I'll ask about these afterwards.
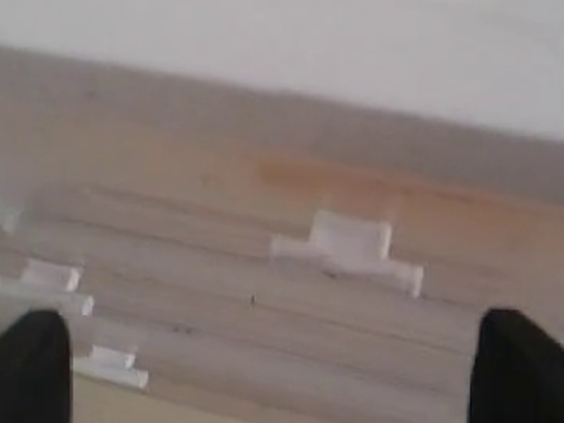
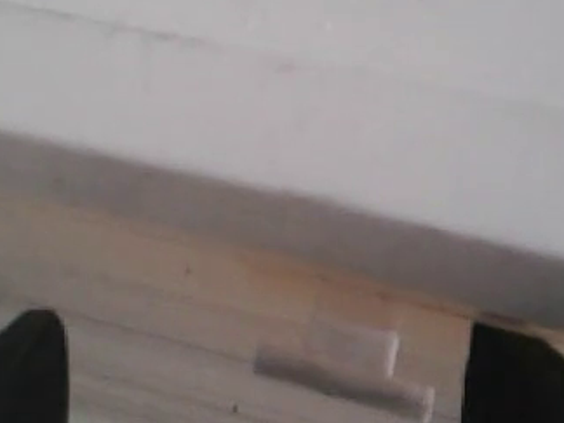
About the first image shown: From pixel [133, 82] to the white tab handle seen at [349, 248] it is 5.9 centimeters.
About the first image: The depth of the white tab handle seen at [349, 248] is 16.0 centimeters.
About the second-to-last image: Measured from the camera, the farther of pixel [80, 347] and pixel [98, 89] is pixel [80, 347].
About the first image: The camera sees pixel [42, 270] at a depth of 24.2 centimeters.
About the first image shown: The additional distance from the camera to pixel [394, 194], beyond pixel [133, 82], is 3.3 centimeters.
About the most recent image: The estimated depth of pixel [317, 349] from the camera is 14.3 centimeters.
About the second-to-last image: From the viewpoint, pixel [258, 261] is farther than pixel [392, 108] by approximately 8.1 centimeters.
